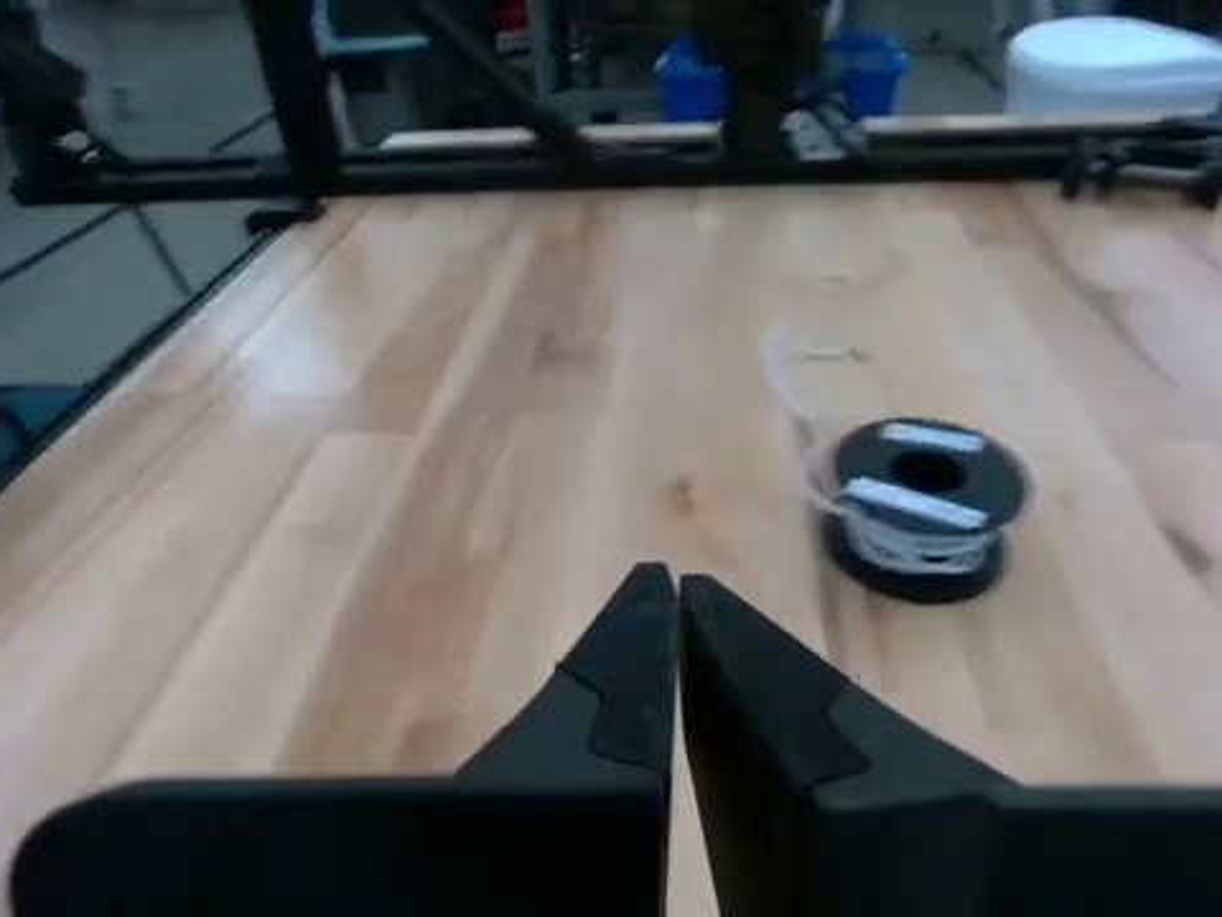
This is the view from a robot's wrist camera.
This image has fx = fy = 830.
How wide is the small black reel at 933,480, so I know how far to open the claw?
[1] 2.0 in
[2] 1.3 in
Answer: 1
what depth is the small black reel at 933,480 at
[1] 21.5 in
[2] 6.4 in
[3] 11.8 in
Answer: 3
